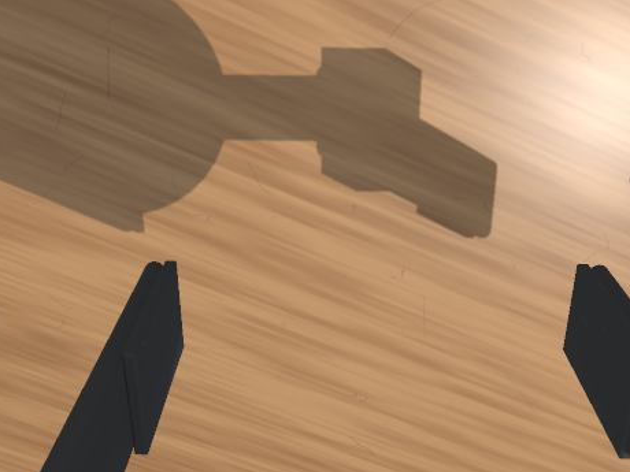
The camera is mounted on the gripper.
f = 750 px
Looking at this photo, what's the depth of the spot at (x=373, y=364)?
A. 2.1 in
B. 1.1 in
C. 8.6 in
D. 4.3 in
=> C. 8.6 in
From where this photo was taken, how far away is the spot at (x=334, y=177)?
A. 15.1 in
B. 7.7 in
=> B. 7.7 in
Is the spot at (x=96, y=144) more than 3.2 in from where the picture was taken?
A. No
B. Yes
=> B. Yes
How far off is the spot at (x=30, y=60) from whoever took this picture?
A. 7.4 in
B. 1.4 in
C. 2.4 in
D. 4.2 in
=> A. 7.4 in
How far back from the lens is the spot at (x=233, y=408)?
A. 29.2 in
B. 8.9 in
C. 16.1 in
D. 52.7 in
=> B. 8.9 in
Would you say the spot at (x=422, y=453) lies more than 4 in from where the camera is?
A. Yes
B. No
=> A. Yes
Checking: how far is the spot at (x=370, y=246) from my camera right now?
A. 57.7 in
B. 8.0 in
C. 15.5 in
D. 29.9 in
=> B. 8.0 in
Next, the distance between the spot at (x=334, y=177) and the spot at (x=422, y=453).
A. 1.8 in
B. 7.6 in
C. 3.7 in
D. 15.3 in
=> C. 3.7 in
